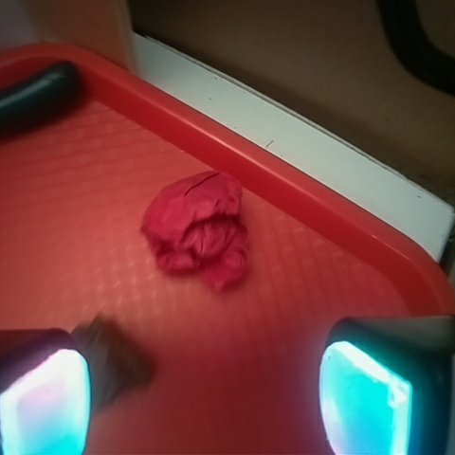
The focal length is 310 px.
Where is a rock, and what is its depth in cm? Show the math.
Pixel: (112, 360)
Opposite edges: (83, 323), (125, 392)
Size in the image = sqrt((125 - 83)^2 + (392 - 323)^2) = 81 px
Real size: about 3.5 cm
Distance = focal length * real size / size in the image = 310 * 3.5 / 81 = 13.4 cm
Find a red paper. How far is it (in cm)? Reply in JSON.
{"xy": [197, 230], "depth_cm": 12.7}
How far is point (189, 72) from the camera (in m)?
0.191
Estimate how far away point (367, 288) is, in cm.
15.9
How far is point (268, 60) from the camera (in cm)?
17.3
